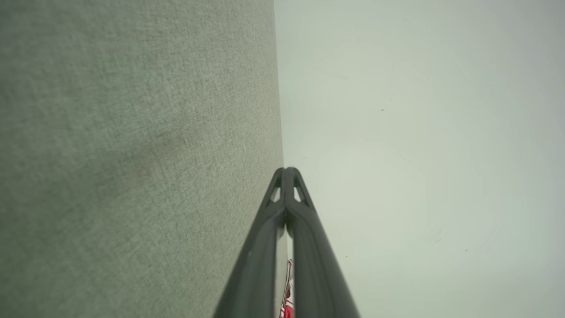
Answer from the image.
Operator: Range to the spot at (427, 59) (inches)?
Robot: In camera coordinates, the spot at (427, 59) has a depth of 15.4 in.
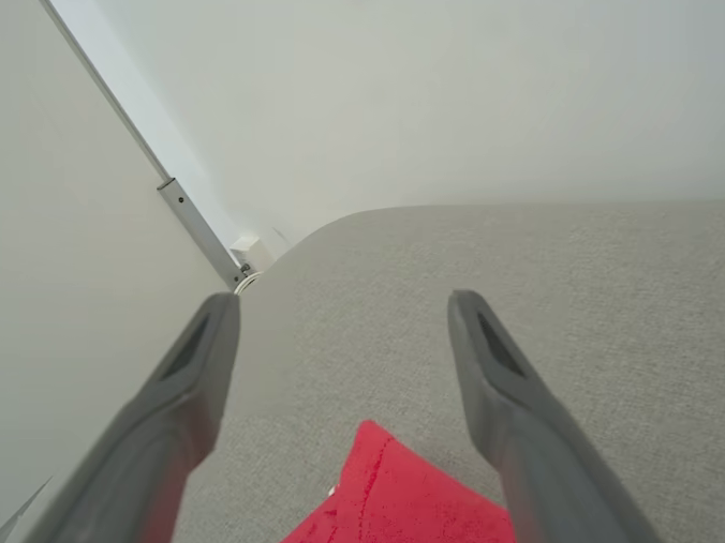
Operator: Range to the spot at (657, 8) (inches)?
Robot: In camera coordinates, the spot at (657, 8) has a depth of 15.0 in.
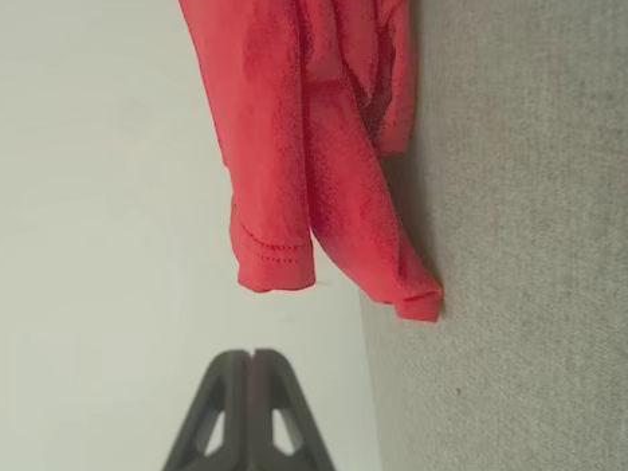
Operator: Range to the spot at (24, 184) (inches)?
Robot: In camera coordinates, the spot at (24, 184) has a depth of 20.0 in.
